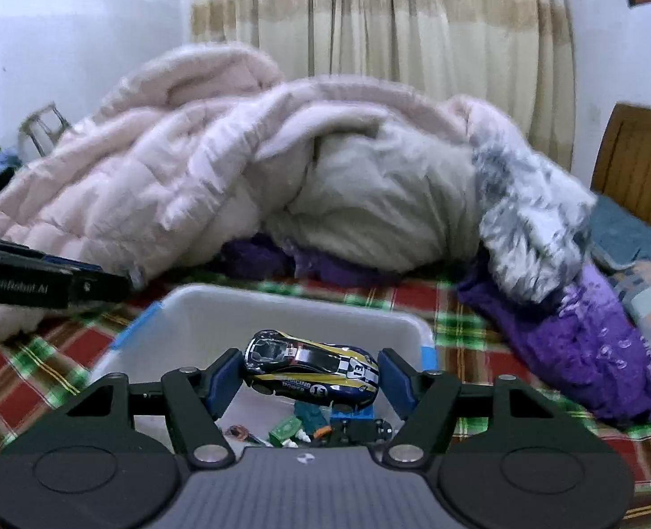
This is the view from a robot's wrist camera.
Operator: Tell me the distance from the viewpoint to the spot at pixel column 415, row 18. Reply in plain English.
Robot: About 1486 mm from the camera.
Operator: Compare the depth of the white bin @ column 298, row 310 and the grey furry throw @ column 533, row 229. Which is farther? Reply in plain English.
Robot: the grey furry throw
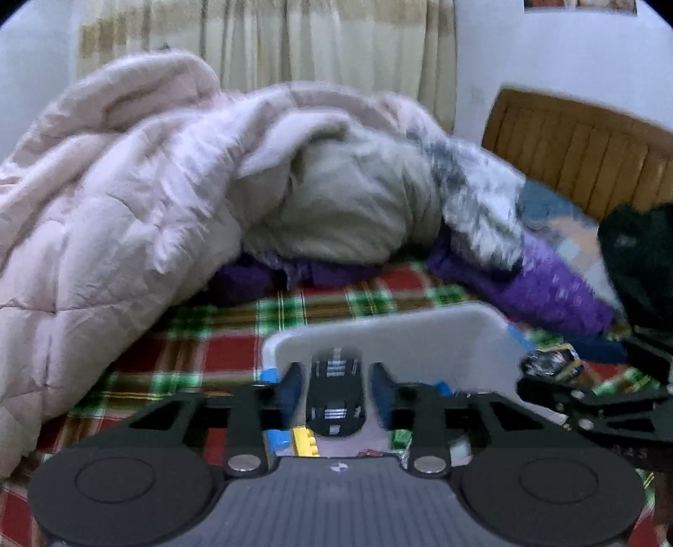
Operator: Tell me the distance from the viewpoint to the white bin @ column 420, row 331. Reply in plain English.
Robot: About 345 mm from the camera.
Operator: Compare the depth of the black toy car @ column 335, row 396 and the spot at pixel column 219, row 150. Which is farther? Reply in plain English.
Robot: the spot at pixel column 219, row 150
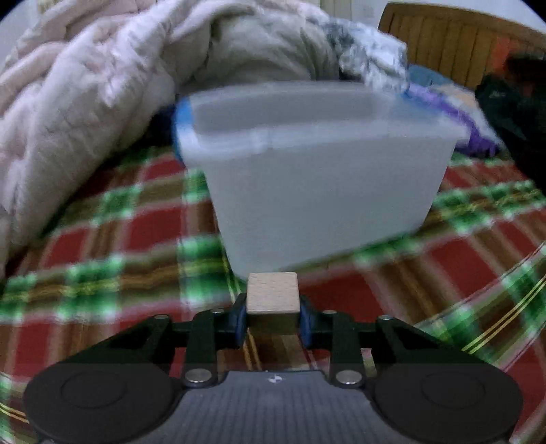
Operator: Tell me the distance from the viewpoint to the white plastic bin @ column 321, row 184. Reply in plain English.
Robot: About 177 mm from the camera.
Operator: Compare the depth of the small wooden cube @ column 272, row 297 and the spot at pixel column 314, row 216. Which is farther? Reply in plain English.
Robot: the spot at pixel column 314, row 216
